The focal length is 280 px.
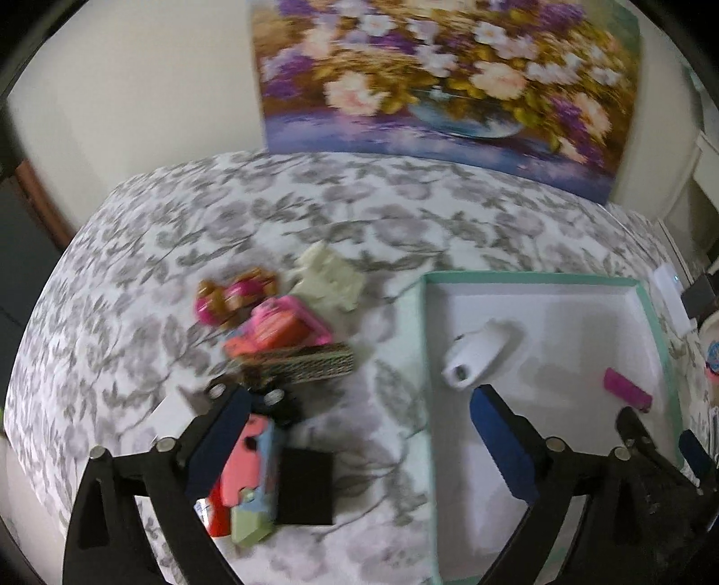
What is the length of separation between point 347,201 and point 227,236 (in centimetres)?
14.7

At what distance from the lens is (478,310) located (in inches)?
8.59

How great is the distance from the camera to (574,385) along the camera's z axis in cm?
17.6

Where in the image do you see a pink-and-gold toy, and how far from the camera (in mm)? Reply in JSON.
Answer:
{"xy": [233, 297], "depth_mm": 192}

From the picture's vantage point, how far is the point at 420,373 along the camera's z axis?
0.198 meters

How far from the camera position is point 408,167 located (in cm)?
33.9

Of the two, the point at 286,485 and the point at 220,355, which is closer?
the point at 286,485

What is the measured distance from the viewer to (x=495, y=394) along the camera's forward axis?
0.097 metres

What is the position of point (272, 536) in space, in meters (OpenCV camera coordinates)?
(-0.061, 0.159, 0.138)

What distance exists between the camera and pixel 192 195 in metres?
0.350

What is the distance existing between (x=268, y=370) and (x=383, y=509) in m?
0.122

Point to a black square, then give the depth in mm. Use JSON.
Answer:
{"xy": [305, 485], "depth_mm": 135}

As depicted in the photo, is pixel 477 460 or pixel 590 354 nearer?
pixel 477 460

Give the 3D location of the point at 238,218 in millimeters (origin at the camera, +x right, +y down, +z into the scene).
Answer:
(-148, -113, 305)

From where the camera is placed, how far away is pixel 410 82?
27.0 centimetres

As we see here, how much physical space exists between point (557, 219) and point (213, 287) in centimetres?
40.2

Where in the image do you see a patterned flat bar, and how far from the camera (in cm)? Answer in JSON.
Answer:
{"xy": [305, 364], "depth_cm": 17.8}

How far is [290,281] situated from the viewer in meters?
0.248

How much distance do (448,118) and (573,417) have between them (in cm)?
38.1

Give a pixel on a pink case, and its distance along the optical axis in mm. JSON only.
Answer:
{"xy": [287, 326], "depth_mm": 202}

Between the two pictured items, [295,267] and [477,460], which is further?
[295,267]
